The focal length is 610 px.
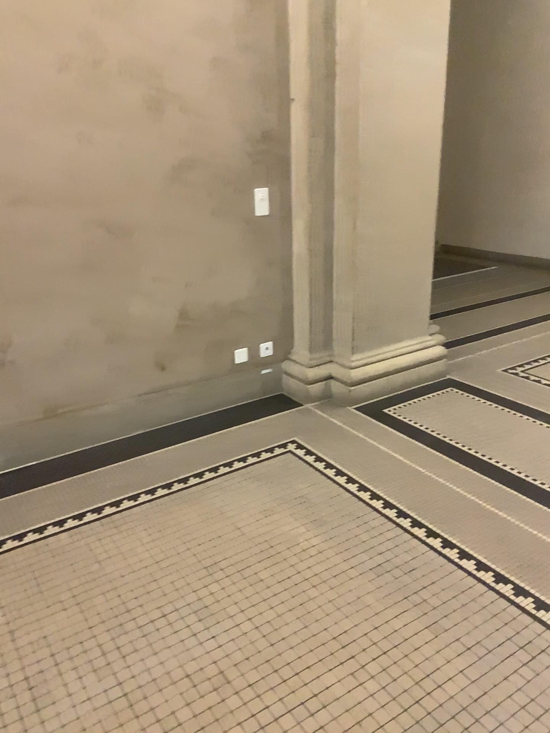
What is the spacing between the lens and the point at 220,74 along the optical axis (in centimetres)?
305

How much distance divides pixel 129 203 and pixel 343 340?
1.42 metres

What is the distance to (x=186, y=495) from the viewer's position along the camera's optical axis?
8.85 ft

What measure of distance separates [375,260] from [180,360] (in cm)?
125

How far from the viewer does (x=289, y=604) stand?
2.04m

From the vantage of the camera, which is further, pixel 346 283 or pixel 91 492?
pixel 346 283

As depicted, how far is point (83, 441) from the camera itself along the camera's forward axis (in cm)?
317

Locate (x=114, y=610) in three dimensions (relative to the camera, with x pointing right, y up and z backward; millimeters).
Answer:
(-534, -843, -2039)

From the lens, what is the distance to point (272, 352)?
3.71 meters

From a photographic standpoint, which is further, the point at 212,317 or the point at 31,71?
the point at 212,317

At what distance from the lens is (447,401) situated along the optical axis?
3578 millimetres

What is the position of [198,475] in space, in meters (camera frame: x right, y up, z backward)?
(-0.36, -0.55, -2.86)

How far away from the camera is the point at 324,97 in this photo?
321 cm

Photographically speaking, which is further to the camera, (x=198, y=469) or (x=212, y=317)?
(x=212, y=317)

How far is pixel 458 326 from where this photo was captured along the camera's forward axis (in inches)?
192

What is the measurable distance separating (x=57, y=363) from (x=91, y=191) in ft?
2.77

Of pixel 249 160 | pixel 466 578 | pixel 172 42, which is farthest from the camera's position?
pixel 249 160

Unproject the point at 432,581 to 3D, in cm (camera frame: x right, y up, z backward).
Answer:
(55, -78, -212)

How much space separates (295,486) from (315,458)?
278 mm

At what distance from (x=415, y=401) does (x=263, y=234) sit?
51.6 inches

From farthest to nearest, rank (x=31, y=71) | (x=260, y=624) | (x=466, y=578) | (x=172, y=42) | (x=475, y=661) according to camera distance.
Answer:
(x=172, y=42)
(x=31, y=71)
(x=466, y=578)
(x=260, y=624)
(x=475, y=661)

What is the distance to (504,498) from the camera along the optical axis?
2604 millimetres

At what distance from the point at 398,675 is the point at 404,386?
217 centimetres
